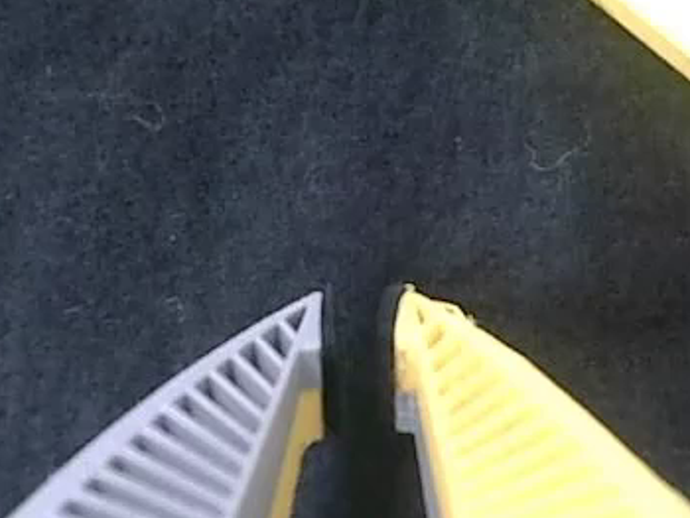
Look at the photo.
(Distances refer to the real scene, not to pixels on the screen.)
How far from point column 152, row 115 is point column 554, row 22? 66 millimetres.
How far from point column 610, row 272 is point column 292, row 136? 54 millimetres.
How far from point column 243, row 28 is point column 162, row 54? 14 millimetres.
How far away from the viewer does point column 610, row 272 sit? 137 millimetres.
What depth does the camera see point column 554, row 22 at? 140 millimetres.
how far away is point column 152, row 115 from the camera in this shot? 145 millimetres.
